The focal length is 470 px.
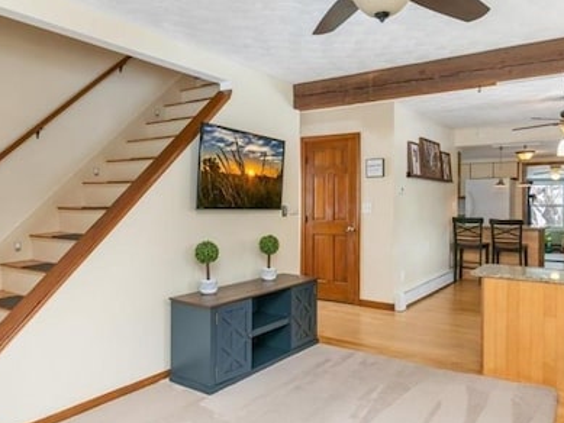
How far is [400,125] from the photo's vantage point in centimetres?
545

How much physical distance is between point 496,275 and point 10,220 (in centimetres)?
377

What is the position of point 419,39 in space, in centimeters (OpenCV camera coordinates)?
(103, -128, 345)

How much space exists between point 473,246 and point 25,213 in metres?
6.13

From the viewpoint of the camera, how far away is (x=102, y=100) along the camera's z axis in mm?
4363

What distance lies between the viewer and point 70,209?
153 inches

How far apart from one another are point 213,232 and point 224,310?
0.79 metres

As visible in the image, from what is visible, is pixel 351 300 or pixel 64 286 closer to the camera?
pixel 64 286

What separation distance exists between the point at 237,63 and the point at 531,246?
5.73 meters

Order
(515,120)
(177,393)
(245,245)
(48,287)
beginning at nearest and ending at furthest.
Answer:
(48,287), (177,393), (245,245), (515,120)

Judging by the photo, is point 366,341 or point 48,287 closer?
point 48,287

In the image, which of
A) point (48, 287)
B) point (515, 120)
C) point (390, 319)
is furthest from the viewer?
point (515, 120)

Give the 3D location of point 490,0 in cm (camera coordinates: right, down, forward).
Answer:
(126, -127, 280)

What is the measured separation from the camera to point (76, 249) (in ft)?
9.40

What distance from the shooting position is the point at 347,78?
4.42m

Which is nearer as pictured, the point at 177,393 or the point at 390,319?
the point at 177,393

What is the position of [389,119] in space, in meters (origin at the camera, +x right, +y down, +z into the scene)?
(1.23, -1.06, 5.34)

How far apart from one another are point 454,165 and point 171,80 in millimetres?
4905

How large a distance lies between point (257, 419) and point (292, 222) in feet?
7.47

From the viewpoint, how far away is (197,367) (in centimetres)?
320

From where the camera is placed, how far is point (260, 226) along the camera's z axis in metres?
4.28

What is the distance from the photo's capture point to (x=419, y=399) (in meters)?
3.03

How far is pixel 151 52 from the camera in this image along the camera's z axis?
3.26 meters
